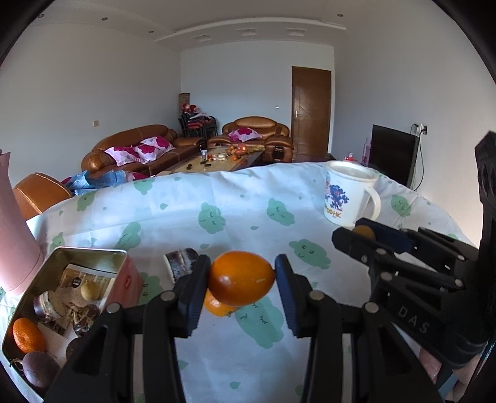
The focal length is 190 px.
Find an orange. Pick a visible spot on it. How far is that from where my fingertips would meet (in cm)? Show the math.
Where the fingertips would meet: at (242, 261), depth ≈ 13.1 cm
Orange: at (240, 277), depth ≈ 10.1 cm
Forward = object depth − fingertip depth = 10.1 − 13.1 = -3.0 cm
Right of the fingertips ≈ -0.1 cm
Down from the fingertips ≈ 0.2 cm
Total distance = √(forward² + right² + down²) = √((-3.0)² + (-0.1)² + 0.2²) = 3.0 cm
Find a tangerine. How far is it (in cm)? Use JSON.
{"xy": [214, 307], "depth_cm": 15.8}
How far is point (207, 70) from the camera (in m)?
3.442
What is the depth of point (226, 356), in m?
0.130
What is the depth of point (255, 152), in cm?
220.2
